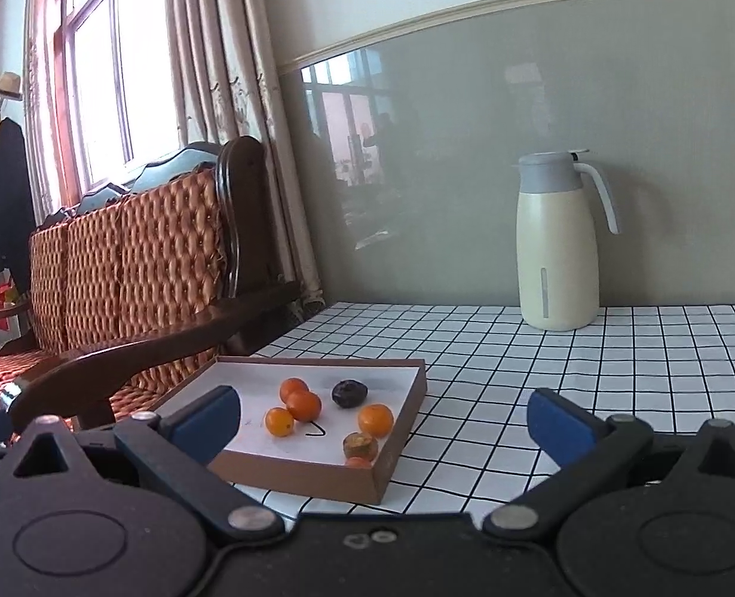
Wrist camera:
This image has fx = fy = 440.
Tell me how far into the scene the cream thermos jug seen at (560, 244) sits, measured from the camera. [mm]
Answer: 616
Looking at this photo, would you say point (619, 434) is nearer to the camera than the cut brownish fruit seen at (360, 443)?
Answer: yes
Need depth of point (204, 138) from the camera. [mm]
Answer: 1005
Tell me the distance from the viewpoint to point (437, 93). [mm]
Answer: 774
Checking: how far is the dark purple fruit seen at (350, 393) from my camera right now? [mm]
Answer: 551
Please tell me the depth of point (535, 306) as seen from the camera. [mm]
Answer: 668
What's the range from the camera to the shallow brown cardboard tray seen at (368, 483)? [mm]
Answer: 373
